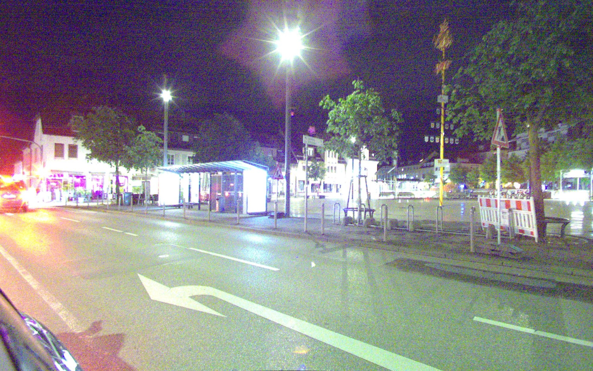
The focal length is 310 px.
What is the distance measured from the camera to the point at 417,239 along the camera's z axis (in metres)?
8.26

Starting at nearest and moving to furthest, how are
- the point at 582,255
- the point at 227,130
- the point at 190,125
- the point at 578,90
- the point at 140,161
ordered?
the point at 582,255
the point at 578,90
the point at 140,161
the point at 227,130
the point at 190,125

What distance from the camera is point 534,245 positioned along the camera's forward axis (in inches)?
285

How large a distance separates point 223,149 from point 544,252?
28.5 metres

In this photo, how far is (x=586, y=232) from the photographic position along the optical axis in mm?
9239

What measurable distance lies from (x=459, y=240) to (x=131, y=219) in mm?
14144

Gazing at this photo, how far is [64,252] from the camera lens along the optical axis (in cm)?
706

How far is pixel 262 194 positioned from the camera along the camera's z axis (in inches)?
593

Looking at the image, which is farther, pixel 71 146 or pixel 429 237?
pixel 71 146

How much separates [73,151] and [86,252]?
33.4 meters

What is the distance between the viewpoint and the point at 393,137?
1113 cm

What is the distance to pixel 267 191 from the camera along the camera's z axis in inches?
609

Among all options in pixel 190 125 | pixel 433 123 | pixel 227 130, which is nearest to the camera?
pixel 433 123

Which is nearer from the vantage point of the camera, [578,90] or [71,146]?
[578,90]

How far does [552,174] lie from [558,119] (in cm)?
5043

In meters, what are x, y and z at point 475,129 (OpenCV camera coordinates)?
(5.23, -1.53, 8.77)

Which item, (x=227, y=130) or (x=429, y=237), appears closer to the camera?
(x=429, y=237)

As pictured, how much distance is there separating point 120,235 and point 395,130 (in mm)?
10741

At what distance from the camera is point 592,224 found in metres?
11.0

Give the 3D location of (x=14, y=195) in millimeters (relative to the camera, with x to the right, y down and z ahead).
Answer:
(-15981, 604, 17790)

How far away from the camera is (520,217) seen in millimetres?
8156

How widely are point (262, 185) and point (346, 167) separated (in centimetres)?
4766

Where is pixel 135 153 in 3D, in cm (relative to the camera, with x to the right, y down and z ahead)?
(-1204, -233, 2367)
